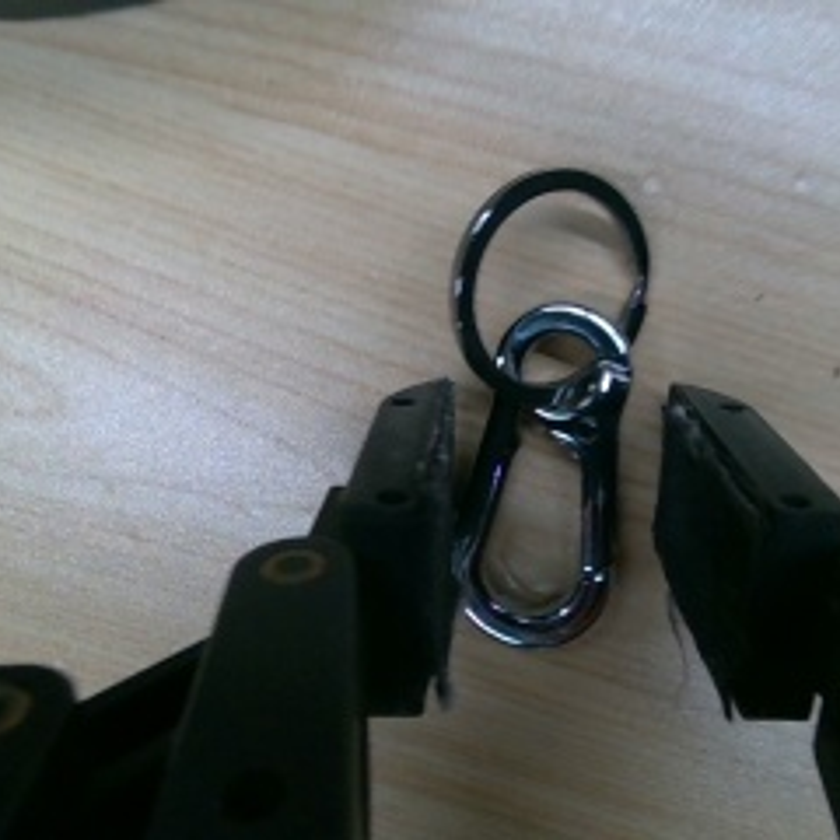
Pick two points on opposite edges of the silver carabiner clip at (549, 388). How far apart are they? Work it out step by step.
True span ≈ 6.7 cm
Edge pixels: (549, 173), (549, 645)
Span in pixels = 645 - 173 = 472 px
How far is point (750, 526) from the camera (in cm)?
7.1
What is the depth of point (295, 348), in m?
0.110
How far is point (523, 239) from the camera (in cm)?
10.6
